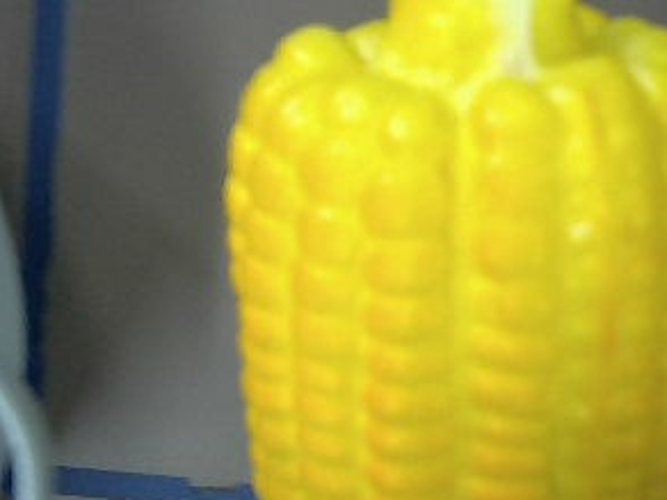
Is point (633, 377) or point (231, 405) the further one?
point (231, 405)

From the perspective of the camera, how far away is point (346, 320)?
0.313 feet

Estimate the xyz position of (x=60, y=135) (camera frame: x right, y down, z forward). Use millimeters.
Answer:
(-85, -36, 334)

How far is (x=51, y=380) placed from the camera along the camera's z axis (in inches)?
13.82

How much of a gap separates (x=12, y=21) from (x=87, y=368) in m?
0.112

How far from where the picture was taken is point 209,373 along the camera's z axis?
1.147 feet

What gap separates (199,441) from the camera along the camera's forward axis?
354 millimetres

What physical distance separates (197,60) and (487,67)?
0.245 metres

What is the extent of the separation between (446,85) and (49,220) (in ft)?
0.875

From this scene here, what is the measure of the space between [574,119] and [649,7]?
9.88 inches

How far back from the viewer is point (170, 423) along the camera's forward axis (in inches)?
13.90

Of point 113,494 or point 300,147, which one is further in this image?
point 113,494

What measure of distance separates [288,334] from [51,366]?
26.6cm

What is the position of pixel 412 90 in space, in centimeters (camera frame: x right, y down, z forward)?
(0.7, -1.4, 9.3)

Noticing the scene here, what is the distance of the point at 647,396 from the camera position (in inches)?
3.85

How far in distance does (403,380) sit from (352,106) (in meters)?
0.025

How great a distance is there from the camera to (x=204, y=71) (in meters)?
0.328

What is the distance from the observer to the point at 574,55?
0.310 feet

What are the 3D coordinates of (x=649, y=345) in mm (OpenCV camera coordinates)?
(29, 9, 96)

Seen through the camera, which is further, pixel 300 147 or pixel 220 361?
pixel 220 361

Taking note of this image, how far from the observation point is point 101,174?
0.336 metres
